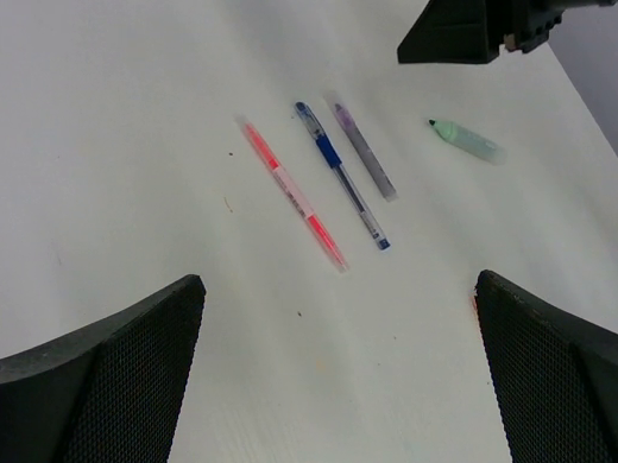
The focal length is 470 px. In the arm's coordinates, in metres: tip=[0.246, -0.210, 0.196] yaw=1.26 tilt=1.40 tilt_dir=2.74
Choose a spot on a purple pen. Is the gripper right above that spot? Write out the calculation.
Purple pen: pixel (339, 109)
Going straight down, the gripper lands at: (207, 380)
Gap right in the image ≈ 0.089 m
Gap up in the image ≈ 0.255 m
Image right, in the arm's axes = (cos(yaw), sin(yaw)) = (cos(1.26), sin(1.26)) = (0.306, 0.952)
Image up, in the arm's axes = (-sin(yaw), cos(yaw)) = (-0.952, 0.306)
Move = gap right × image right + gap up × image up = 0.089 × (0.306, 0.952) + 0.255 × (-0.952, 0.306) = (-0.216, 0.163) m
Target = tip + move = (0.246, -0.210) + (-0.216, 0.163) = (0.030, -0.047) m
Length of the move = √((-0.216)² + 0.163²) = 0.271 m
Lined up (within 0.02 m)? 0.271 ≥ 0.02, so no
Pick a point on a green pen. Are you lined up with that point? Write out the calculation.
Green pen: pixel (452, 133)
Going straight down, the gripper lands at: (207, 380)
Gap right in the image ≈ 0.220 m
Gap up in the image ≈ 0.268 m
Image right, in the arm's axes = (cos(yaw), sin(yaw)) = (cos(1.26), sin(1.26)) = (0.306, 0.952)
Image up, in the arm's axes = (-sin(yaw), cos(yaw)) = (-0.952, 0.306)
Move = gap right × image right + gap up × image up = 0.220 × (0.306, 0.952) + 0.268 × (-0.952, 0.306) = (-0.188, 0.291) m
Target = tip + move = (0.246, -0.210) + (-0.188, 0.291) = (0.058, 0.081) m
Length of the move = √((-0.188)² + 0.291²) = 0.346 m
Lined up (within 0.02 m)? 0.346 ≥ 0.02, so no
